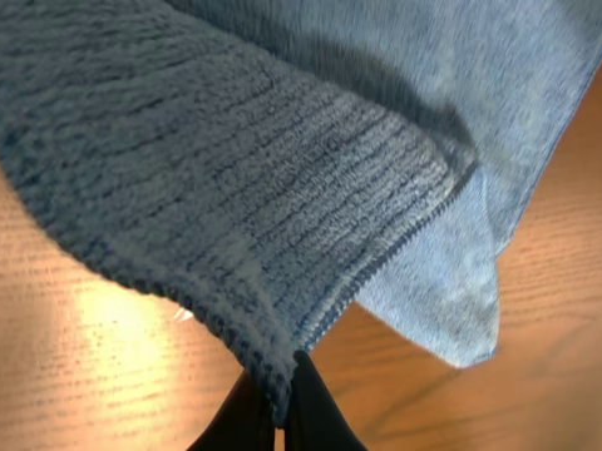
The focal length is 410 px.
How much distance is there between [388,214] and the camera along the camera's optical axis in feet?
0.47

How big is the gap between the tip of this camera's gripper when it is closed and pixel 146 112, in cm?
8.1

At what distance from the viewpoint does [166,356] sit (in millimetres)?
179

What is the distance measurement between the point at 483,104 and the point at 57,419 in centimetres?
23.9

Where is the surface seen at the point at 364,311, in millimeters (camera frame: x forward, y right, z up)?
(217, 33, -45)

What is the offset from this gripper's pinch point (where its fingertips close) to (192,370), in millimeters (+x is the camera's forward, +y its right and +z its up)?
(93, -45, -34)

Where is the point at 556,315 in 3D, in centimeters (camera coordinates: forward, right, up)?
(28.2, 17.1, -6.0)

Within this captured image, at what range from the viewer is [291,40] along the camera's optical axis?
0.488 ft

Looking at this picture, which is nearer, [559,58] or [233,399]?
[233,399]

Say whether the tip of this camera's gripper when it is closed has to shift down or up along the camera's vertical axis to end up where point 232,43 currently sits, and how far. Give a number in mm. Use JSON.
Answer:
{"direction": "up", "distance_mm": 97}

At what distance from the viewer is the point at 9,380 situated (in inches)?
6.27

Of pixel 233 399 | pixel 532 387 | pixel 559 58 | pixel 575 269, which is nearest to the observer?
pixel 233 399

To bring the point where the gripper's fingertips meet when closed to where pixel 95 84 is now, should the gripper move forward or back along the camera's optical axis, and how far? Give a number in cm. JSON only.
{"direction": "forward", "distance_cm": 1.9}

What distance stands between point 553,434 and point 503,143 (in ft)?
0.92

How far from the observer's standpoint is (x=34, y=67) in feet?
0.36

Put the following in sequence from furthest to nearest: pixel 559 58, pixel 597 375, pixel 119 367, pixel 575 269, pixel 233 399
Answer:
pixel 597 375
pixel 575 269
pixel 559 58
pixel 119 367
pixel 233 399

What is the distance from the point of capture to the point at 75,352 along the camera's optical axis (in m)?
0.17

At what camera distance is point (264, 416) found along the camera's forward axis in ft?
0.22

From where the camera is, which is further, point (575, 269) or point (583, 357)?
point (583, 357)

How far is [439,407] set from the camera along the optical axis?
0.902ft

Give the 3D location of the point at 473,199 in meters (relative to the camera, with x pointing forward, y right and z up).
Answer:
(0.201, 0.083, 0.012)

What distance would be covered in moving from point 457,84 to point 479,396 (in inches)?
8.50

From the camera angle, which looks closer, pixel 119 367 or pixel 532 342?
pixel 119 367

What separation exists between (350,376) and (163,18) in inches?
7.79

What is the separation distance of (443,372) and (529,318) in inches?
2.70

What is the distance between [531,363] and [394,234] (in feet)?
0.73

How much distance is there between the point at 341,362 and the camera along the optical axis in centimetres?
22.5
